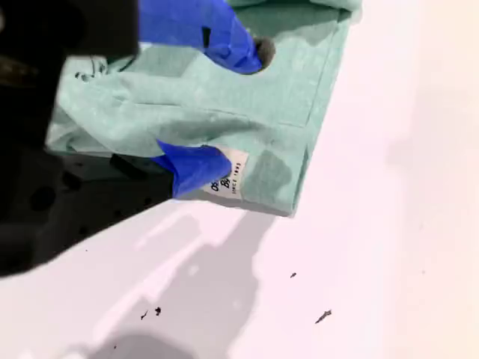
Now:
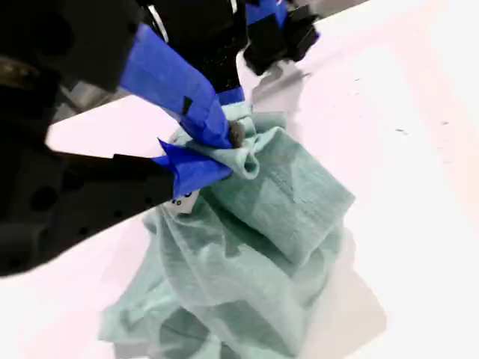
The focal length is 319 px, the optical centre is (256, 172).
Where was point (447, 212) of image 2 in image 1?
[385, 95]
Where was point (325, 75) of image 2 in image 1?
out of view
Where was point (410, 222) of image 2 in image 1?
[350, 99]
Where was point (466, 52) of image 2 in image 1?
out of view
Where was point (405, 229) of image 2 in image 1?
[342, 105]
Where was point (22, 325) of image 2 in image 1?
out of view
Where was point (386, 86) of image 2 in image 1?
out of view
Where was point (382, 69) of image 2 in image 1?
out of view
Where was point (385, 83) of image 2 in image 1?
out of view
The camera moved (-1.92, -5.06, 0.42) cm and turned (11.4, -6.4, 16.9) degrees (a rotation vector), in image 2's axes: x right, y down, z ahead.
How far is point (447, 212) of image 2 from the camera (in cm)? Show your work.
In image 1: (385, 95)
Lens distortion: too large to triangulate
Depth ~ 15.6 cm
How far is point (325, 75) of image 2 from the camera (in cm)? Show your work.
In image 1: out of view, so can't triangulate
Depth ~ 24.4 cm
